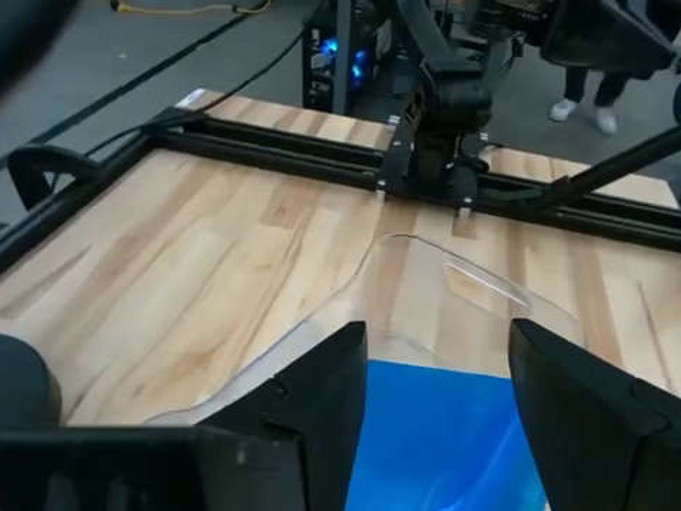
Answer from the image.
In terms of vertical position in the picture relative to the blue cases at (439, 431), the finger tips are further up.
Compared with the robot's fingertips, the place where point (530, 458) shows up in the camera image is lower.
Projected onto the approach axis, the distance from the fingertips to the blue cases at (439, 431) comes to 12.3 centimetres.
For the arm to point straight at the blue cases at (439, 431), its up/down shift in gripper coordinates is 12.9 centimetres down.
